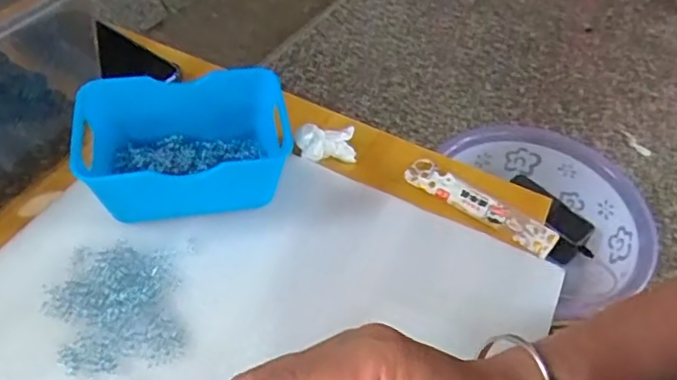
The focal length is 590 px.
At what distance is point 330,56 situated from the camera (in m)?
1.448

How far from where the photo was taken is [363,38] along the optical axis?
1.446 metres

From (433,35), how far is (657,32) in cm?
56.6

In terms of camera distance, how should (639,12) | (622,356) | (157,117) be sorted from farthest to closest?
(639,12) → (157,117) → (622,356)

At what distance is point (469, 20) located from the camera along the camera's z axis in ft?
4.894

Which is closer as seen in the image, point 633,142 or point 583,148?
point 583,148

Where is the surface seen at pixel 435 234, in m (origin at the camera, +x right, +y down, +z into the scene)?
(0.077, 0.035, 0.472)

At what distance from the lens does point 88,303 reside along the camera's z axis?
0.397 meters

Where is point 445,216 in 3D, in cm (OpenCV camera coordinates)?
(8.8, 2.1, 48.6)

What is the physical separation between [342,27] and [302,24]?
0.383 feet

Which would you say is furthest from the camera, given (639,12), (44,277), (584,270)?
(639,12)

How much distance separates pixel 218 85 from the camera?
0.467 meters

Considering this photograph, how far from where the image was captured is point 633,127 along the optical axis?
1284mm

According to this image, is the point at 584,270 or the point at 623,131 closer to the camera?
the point at 584,270

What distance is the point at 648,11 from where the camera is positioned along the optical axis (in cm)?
149.8

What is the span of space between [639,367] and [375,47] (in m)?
1.234

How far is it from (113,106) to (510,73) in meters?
1.130

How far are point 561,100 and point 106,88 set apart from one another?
1118 millimetres

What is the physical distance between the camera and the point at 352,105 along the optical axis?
1323 mm

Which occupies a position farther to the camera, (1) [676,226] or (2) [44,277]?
(1) [676,226]

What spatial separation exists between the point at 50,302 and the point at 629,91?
133.0cm

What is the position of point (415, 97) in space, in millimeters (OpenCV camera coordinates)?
(173, -209, 1335)

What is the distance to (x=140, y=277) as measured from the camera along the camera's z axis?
41.4 centimetres
